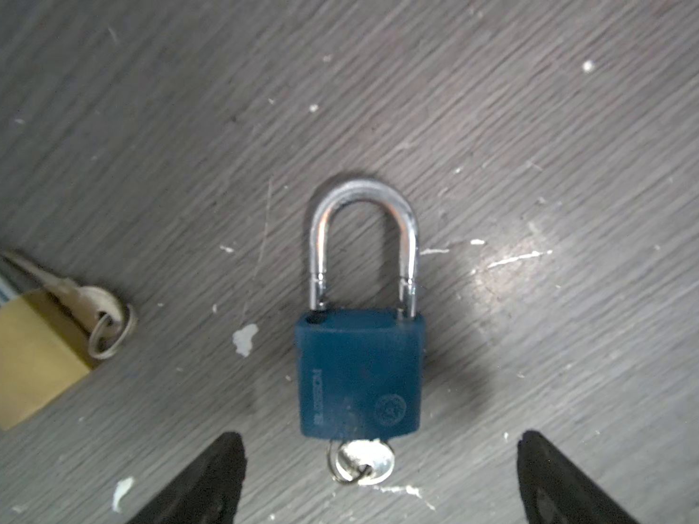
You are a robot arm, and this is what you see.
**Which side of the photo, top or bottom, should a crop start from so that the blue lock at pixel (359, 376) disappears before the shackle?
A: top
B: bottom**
B

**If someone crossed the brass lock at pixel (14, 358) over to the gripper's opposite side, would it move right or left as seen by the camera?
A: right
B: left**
A

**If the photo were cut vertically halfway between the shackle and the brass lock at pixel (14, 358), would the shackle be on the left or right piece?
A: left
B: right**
B

